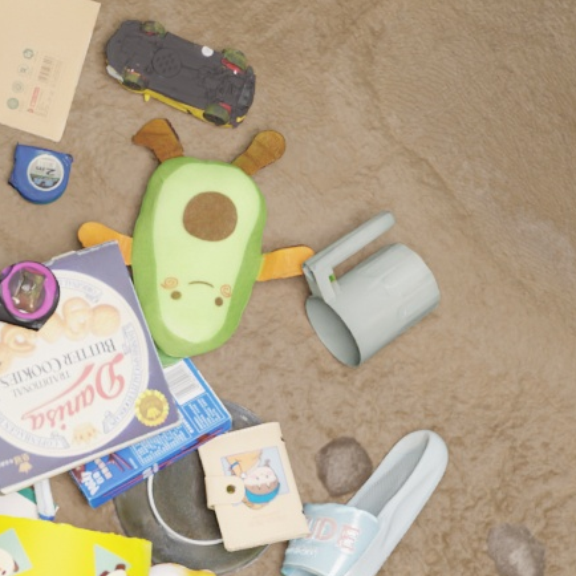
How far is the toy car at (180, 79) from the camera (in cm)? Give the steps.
Endpoints: (105, 43), (253, 99)
Actual size: about 15.5 cm
Size in pixels = sqrt((253 - 105)^2 + (99 - 43)^2) = 158 px
Focal length: about 1220 px
Depth = focal length * actual size / size in pixels = 1220 * 15.5 / 158 = 119.7 cm
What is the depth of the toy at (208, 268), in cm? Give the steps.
Endpoints: (121, 254), (283, 138)
Actual size: about 19.0 cm
Size in pixels = sqrt((283 - 121)^2 + (254 - 138)^2) = 199 px
Depth = focal length * actual size / size in pixels = 1220 * 19.0 / 199 = 116.5 cm
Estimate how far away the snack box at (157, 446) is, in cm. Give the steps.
Endpoints: (71, 474), (213, 389)
Actual size: about 15.7 cm
Size in pixels = sqrt((213 - 71)^2 + (474 - 389)^2) = 165 px
Depth = focal length * actual size / size in pixels = 1220 * 15.7 / 165 = 116.1 cm
